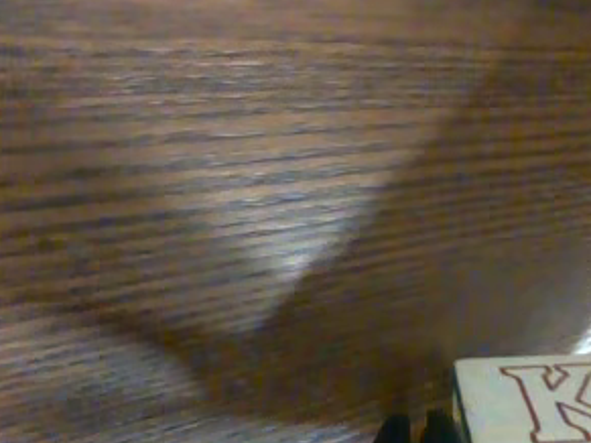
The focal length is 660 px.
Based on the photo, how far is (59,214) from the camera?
0.078m

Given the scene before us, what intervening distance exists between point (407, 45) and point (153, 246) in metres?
0.044

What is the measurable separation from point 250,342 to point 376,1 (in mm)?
49

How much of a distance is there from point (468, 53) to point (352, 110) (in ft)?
0.073

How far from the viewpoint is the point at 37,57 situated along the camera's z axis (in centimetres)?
7.4

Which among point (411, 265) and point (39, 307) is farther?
point (411, 265)

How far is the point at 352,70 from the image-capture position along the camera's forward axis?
3.55 inches

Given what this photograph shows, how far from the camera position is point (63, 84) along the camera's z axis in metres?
0.076

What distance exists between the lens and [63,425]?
0.083 metres

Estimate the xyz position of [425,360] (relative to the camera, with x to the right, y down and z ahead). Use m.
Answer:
(0.021, 0.023, 0.107)

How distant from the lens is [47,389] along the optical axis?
0.267ft

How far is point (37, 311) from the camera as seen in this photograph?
7.9cm

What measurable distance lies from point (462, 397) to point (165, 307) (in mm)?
42

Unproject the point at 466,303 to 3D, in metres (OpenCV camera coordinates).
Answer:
(0.029, 0.014, 0.108)

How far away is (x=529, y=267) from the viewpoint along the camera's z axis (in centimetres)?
11.4

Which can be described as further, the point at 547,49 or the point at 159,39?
the point at 547,49

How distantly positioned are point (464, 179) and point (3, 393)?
6.7 cm

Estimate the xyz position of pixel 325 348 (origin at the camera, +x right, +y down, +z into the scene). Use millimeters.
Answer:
(5, 18, 97)

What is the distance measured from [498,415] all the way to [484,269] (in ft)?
0.098

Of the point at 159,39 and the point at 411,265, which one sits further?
the point at 411,265

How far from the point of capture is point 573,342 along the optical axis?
124 mm
